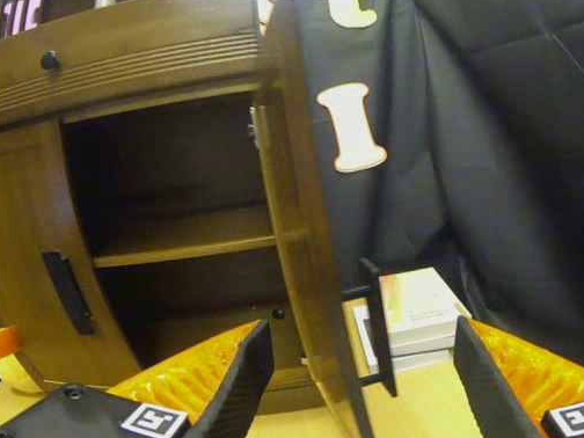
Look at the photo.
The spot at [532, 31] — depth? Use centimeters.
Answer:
63.0
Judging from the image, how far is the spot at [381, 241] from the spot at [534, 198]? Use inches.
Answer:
21.0
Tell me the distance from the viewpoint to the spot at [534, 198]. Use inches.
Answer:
32.8
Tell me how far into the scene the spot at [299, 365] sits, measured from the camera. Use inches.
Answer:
23.1
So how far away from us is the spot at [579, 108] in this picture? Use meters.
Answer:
0.573
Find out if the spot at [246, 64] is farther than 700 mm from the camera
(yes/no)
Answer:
No.
